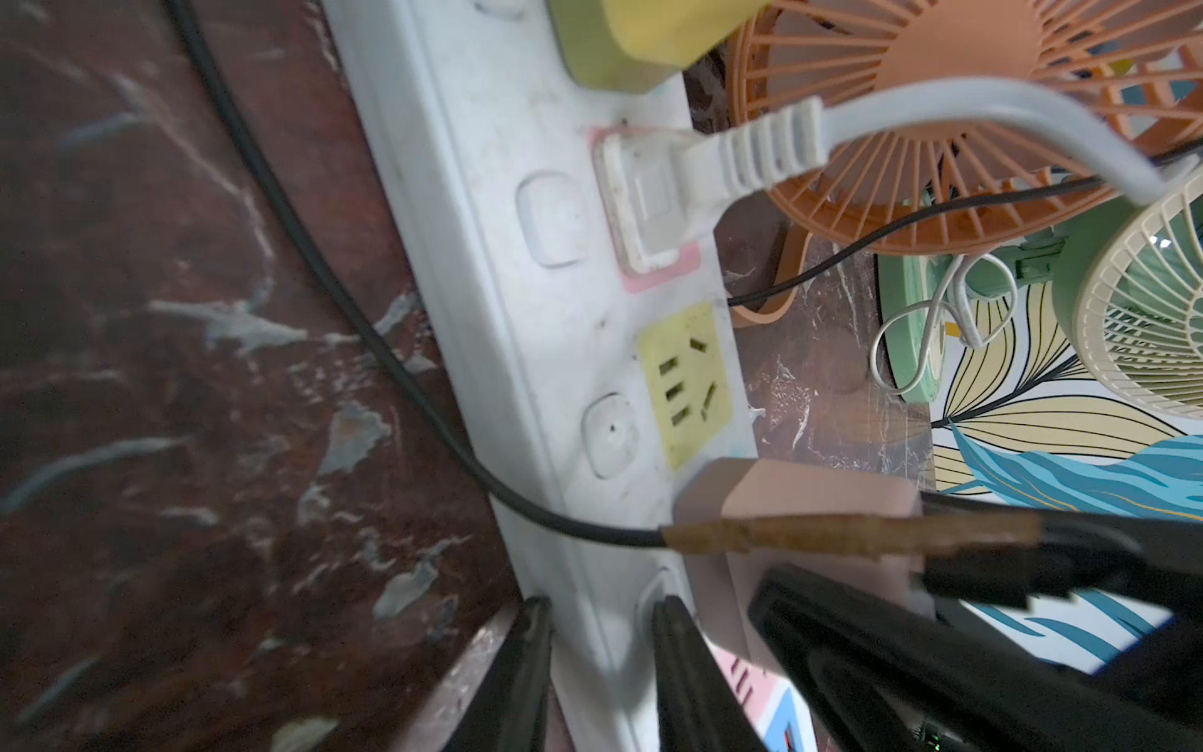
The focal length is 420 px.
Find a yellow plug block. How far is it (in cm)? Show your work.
Location: (678, 343)
Endpoints: (673, 315), (699, 448)
Span in pixels = sqrt((699 - 673)**2 + (448 - 315)**2) = 136 px
Real span ~ 3.4 cm
Depth = focal length * real span / span in pixels = 420 * 3.4 / 136 = 10.5 cm
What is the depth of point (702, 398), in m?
0.114
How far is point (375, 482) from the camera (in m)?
0.085
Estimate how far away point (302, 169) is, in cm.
7.9
